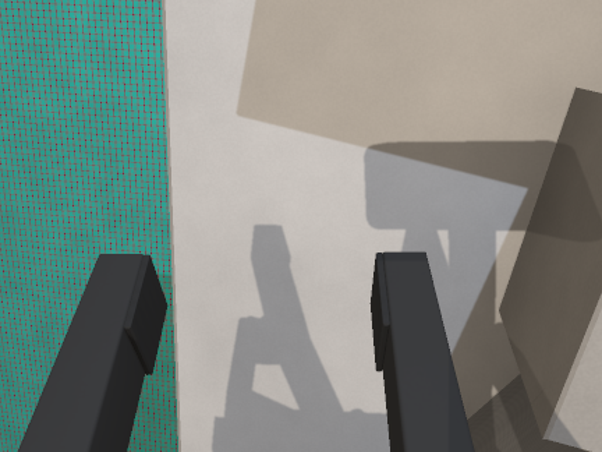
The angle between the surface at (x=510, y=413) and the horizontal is 90 degrees.
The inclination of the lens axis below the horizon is 69 degrees.
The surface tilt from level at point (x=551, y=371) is 90 degrees.
